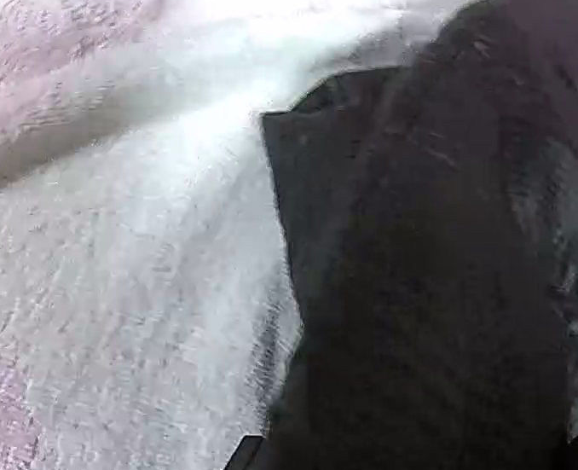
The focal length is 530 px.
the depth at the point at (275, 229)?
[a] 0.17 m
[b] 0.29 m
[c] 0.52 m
[a]
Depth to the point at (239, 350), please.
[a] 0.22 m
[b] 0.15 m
[b]
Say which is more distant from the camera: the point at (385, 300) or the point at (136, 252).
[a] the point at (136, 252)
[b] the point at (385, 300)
[a]
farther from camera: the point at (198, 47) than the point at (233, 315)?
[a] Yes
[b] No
[a]
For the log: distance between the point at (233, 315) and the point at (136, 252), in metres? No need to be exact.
0.03 m
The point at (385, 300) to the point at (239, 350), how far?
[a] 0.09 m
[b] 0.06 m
[b]
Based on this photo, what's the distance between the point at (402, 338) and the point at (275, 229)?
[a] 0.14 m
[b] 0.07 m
[b]
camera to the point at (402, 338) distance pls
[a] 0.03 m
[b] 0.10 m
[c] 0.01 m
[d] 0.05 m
[b]
